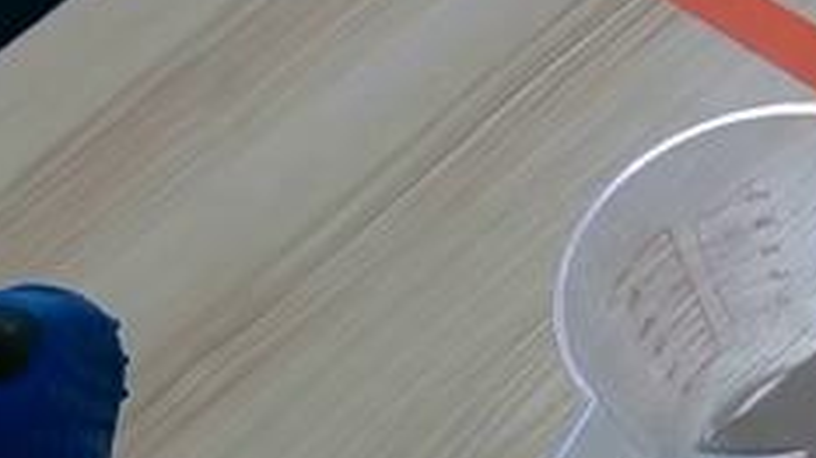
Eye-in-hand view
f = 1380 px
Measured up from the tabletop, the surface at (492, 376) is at 0 centimeters.
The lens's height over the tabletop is 32 centimeters.
